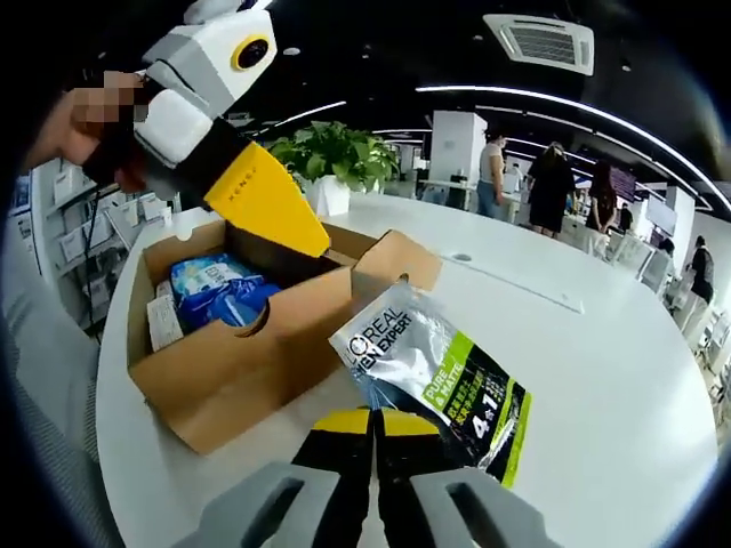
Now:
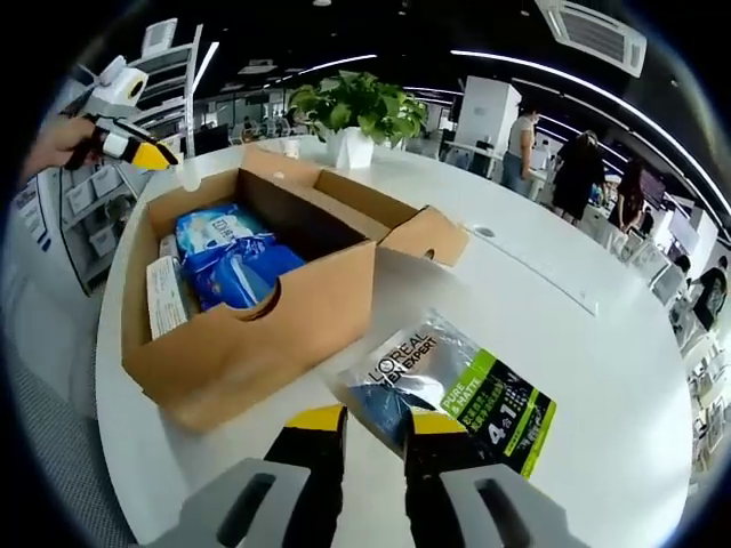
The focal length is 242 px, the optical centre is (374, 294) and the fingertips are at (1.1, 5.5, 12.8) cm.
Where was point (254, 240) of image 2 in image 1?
[245, 281]
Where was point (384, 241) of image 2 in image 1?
[357, 265]
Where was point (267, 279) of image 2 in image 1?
[258, 309]
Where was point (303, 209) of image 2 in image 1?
[285, 252]
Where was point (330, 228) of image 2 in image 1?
[311, 265]
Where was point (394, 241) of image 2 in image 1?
[367, 265]
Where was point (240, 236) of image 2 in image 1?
[231, 278]
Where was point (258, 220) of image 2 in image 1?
[247, 266]
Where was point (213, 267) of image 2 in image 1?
[208, 306]
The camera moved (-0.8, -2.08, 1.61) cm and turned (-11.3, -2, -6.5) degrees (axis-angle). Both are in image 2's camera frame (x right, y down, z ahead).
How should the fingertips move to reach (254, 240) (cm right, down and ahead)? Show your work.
Match in image 1: (245, 281)
Lens distortion: too large to triangulate
Estimated depth ~ 19.7 cm
Right of the camera ~ -10.9 cm
Down from the camera ~ -4.9 cm
Offset = (right, down, depth) - fingertips = (-10.9, -4.9, 19.7) - (1.1, 5.5, 12.8) = (-12.0, -10.4, 6.9) cm
Between the fingers? no
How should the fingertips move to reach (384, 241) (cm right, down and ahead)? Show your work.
Match in image 1: (357, 265)
Lens distortion: small
Corrected for the turn = (357, 265) rotated by (11.3, 2, 6.5) degrees = (371, 214)
Disparity in y = 214 - 241 = -27 px
Pixels from centre = 214 - 294 = -80 px
Depth = (focal length * move down - pixels from centre * move ahead) / disparity = (242 * (-2.08) - (-80) * 1.61) / (-27) = (-503.36 - (-128.8)) / (-27) = -374.56 / (-27) = 13.9 cm
Right of the camera = (x - centre x) * depth / focal length = (384 - 374) * 13.9 / 242 = 0.6 cm
Down from the camera = (y - centre y) * depth / focal length = (241 - 294) * 13.9 / 242 = -3.0 cm
Offset = (right, down, depth) - fingertips = (0.6, -3.0, 13.9) - (1.1, 5.5, 12.8) = (-0.5, -8.5, 1.1) cm
Between the fingers? no
